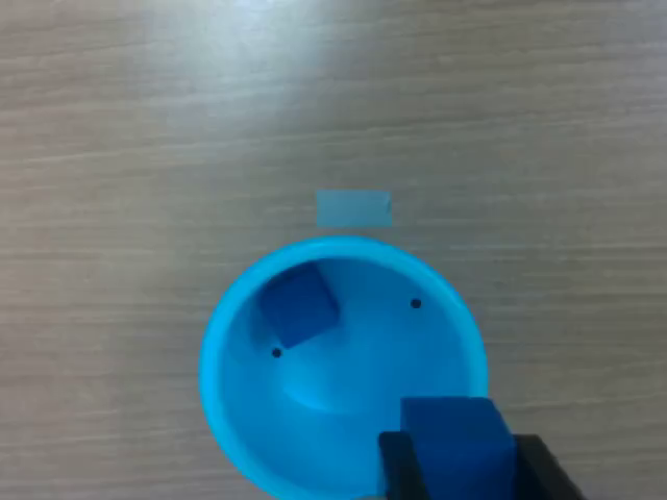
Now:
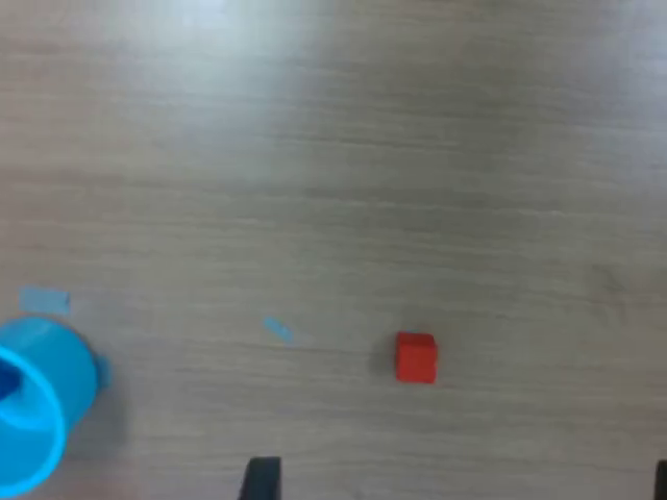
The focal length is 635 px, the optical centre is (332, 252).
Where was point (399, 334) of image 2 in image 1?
out of view
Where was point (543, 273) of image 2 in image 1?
out of view
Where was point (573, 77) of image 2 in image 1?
out of view
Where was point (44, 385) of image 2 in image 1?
[454, 303]
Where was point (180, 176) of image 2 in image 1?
out of view
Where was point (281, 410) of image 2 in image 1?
out of view
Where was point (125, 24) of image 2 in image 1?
out of view
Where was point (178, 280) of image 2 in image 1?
[563, 154]
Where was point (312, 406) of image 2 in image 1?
out of view
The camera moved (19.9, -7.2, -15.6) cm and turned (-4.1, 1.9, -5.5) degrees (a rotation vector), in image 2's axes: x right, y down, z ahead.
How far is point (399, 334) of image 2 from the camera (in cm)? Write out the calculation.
Match in image 1: out of view, so can't triangulate
Estimated depth ≈ 43.4 cm
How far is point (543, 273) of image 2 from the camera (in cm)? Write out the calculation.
Match in image 1: out of view, so can't triangulate
Estimated depth ≈ 42.5 cm
